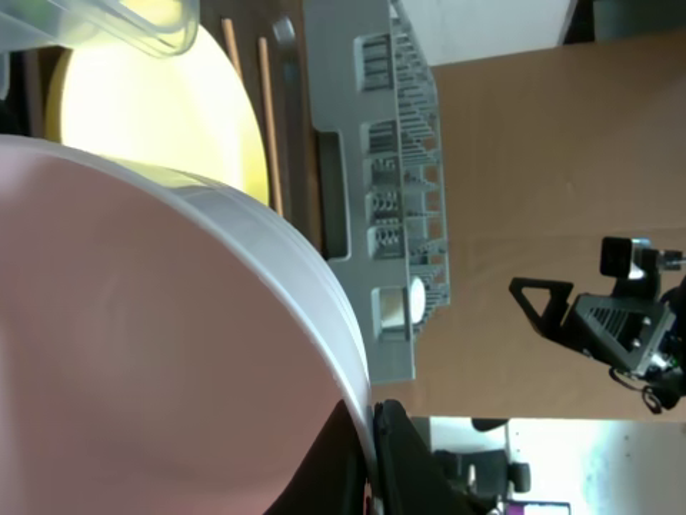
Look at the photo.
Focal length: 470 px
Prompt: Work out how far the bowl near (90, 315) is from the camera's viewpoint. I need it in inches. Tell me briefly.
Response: I'd say 5.3 inches.

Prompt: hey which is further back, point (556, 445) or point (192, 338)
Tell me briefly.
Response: That's point (556, 445).

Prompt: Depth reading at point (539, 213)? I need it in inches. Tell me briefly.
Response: Close to 39.4 inches.

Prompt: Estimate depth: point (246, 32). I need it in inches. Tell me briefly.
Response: Depth: 15.4 inches.

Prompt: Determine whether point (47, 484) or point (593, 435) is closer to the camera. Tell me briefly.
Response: Closer: point (47, 484)

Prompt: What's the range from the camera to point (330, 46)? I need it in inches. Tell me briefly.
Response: It's roughly 20.7 inches from the lens.

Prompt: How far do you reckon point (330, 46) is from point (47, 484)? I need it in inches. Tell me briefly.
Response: 19.8 inches

